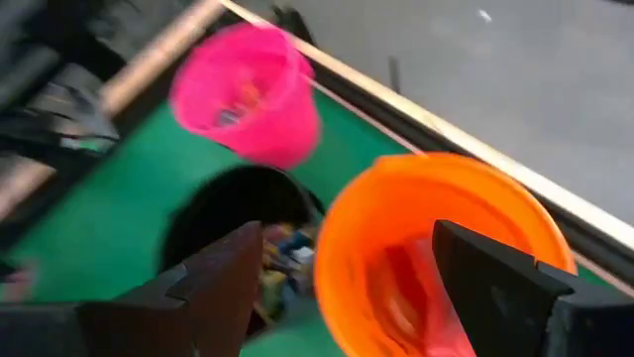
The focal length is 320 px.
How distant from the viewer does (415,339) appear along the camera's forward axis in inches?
11.08

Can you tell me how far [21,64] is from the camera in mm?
684

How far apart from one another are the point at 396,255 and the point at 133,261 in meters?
0.352

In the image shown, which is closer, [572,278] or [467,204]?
[572,278]

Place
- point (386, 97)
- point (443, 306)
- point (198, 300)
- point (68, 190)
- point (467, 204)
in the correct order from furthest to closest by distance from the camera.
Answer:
1. point (68, 190)
2. point (386, 97)
3. point (443, 306)
4. point (467, 204)
5. point (198, 300)

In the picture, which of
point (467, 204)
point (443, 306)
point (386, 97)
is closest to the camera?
point (467, 204)

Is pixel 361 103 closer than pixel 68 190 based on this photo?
Yes

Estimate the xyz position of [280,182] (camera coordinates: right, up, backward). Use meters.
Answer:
(-0.037, -0.003, -0.287)

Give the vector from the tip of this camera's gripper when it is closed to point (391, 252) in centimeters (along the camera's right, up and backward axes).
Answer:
(5.6, -5.2, -20.1)

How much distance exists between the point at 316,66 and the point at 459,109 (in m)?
1.060

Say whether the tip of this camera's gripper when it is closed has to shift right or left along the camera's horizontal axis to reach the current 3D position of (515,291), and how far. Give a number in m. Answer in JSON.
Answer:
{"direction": "right", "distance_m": 0.031}

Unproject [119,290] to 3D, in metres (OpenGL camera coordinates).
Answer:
(-0.268, -0.146, -0.420)

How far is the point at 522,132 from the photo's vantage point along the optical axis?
121.1 cm

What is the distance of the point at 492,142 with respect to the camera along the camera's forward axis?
123.4cm

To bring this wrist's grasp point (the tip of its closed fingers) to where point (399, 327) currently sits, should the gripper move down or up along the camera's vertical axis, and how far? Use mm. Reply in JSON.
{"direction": "down", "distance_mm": 115}

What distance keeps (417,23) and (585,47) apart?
715 millimetres

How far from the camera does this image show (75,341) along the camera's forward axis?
3.6 cm

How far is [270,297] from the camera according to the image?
1.076ft

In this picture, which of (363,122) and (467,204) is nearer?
(467,204)

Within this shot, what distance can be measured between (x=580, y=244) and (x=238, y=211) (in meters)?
0.308

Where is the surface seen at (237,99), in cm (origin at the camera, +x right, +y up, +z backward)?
(-11.1, 10.3, -41.8)

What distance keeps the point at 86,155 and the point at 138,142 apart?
0.087 m

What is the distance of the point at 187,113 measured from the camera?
1.173ft

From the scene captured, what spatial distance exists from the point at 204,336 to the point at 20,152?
23.35 inches

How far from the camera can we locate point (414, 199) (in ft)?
0.863

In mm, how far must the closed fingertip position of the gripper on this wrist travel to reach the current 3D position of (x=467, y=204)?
171

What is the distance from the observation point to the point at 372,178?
23.6 cm
